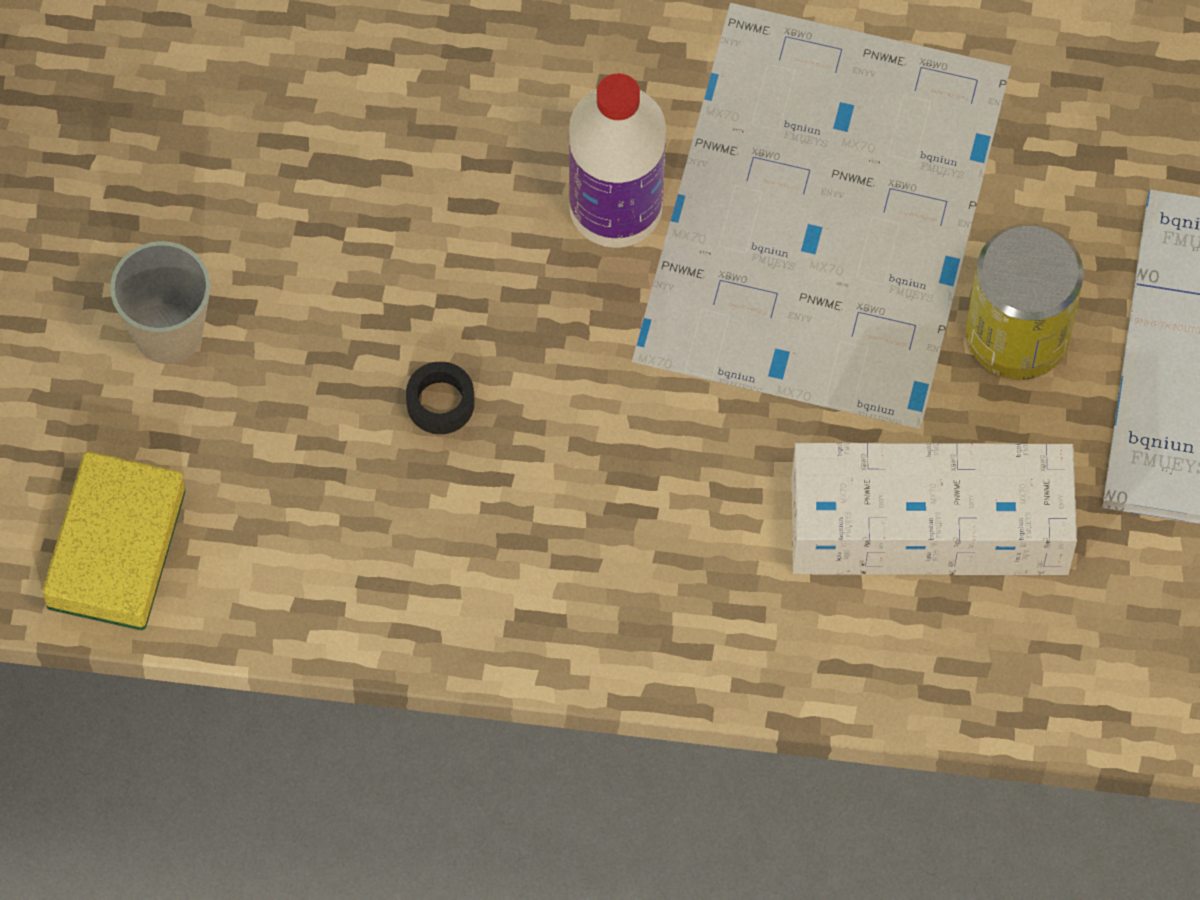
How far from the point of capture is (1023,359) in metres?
3.56

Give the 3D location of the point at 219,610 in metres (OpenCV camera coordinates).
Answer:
(-0.264, 0.111, 3.525)

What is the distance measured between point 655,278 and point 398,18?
280 millimetres

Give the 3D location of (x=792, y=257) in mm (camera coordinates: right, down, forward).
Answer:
(138, -138, 3635)

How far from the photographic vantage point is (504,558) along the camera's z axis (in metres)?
3.54

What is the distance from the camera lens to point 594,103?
3.51 meters

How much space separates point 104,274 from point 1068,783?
774 mm

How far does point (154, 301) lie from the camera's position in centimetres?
360.7

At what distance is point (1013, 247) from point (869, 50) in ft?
0.83

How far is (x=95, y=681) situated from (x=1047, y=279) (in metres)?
1.02

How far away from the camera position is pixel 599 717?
3.50 metres

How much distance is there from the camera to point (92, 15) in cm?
370.8

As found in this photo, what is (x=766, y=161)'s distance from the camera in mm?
3665

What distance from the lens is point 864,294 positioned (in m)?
3.62
